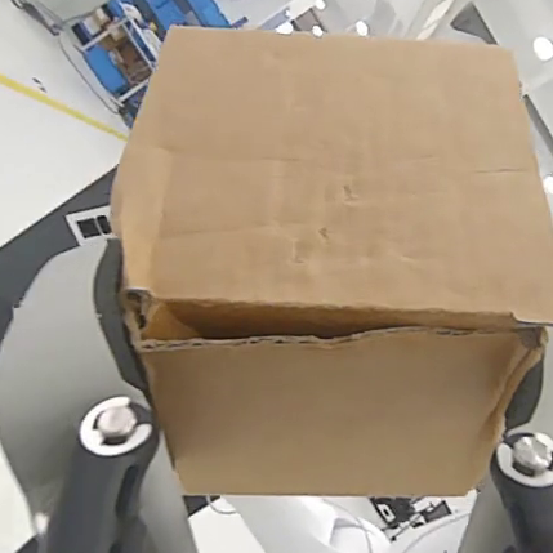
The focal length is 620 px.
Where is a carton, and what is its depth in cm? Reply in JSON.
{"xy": [340, 240], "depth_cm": 10.6}
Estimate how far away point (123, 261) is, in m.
0.104
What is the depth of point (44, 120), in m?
4.257
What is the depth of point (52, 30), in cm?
650.8
